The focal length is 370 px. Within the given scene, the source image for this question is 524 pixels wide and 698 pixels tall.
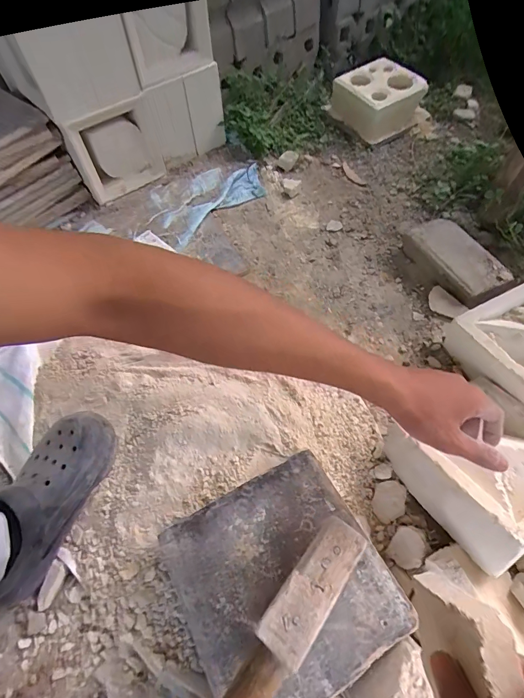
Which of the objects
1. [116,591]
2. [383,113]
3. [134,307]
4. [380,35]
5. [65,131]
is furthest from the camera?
[380,35]

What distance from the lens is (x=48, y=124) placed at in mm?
718

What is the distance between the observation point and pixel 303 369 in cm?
29.9

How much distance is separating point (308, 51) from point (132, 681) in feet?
5.08

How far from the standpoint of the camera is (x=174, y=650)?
1.528 feet

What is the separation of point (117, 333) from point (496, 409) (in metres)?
0.35

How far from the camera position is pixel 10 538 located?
0.47 m

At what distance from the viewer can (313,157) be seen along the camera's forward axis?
107.5cm

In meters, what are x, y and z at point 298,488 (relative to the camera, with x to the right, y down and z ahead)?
(0.051, 0.196, 0.516)

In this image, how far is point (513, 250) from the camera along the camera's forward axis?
2.673 ft

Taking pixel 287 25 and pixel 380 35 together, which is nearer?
pixel 287 25

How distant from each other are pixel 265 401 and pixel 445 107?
1169 millimetres

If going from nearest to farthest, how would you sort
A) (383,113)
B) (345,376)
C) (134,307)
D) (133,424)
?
(134,307), (345,376), (133,424), (383,113)

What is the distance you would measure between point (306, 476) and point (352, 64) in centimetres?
137.4

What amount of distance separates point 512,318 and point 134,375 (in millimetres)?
652

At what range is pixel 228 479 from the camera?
0.53 m

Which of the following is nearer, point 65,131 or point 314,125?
point 65,131

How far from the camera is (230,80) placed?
1046 millimetres

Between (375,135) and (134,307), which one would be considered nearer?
(134,307)

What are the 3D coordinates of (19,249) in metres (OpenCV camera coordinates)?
(-0.119, -0.049, 0.180)

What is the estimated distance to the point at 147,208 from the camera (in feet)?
3.15

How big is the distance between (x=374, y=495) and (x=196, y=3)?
114.6 centimetres

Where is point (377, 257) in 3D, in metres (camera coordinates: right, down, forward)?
(0.260, -0.206, 0.830)
